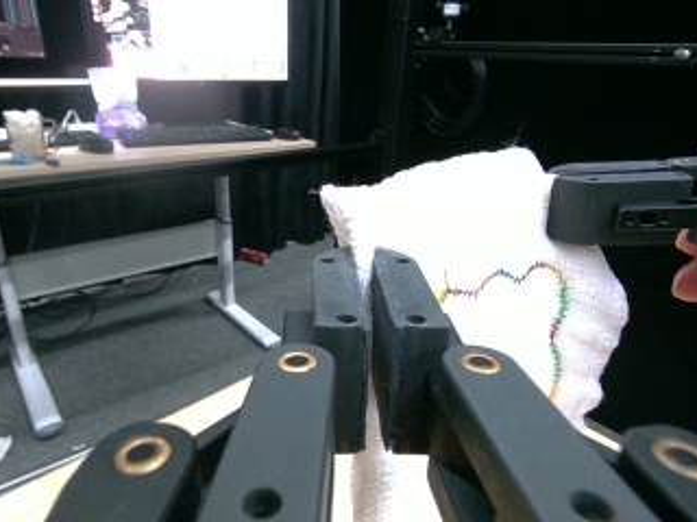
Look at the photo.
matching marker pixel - can't see any matching marker
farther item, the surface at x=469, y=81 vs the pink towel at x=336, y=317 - not visible
